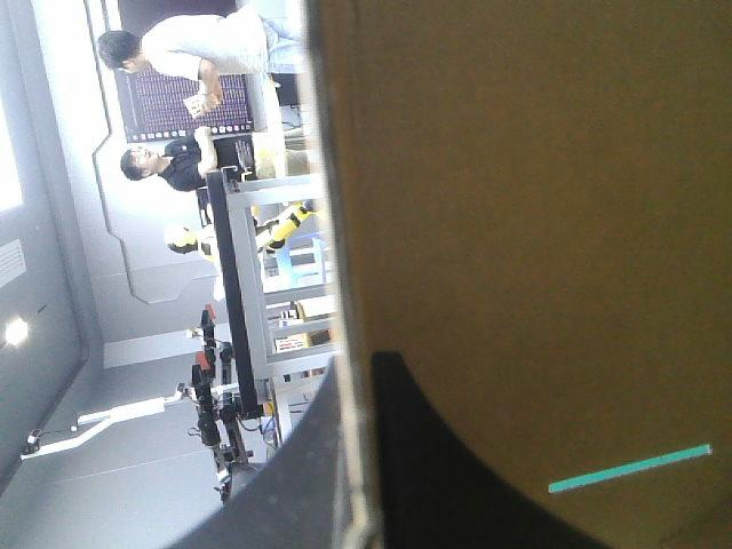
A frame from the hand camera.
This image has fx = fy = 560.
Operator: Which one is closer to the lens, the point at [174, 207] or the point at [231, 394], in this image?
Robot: In the depth comparison of the point at [174, 207] and the point at [231, 394], the closer one is the point at [231, 394].
